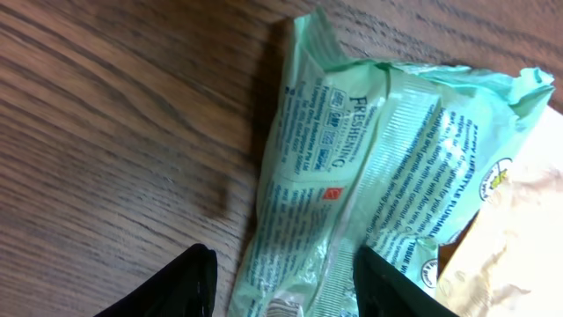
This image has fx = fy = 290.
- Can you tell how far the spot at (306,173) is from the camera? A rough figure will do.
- Roughly 0.08 metres.
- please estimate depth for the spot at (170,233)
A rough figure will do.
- Roughly 0.11 metres.
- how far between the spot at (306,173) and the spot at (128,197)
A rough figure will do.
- Roughly 0.07 metres.
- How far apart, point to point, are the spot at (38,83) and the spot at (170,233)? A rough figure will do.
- Roughly 0.07 metres.
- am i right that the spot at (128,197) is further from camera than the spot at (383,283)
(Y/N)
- Y.
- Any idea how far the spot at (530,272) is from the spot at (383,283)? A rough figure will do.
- Roughly 0.06 metres.
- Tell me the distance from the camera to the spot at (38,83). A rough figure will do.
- Roughly 0.09 metres.
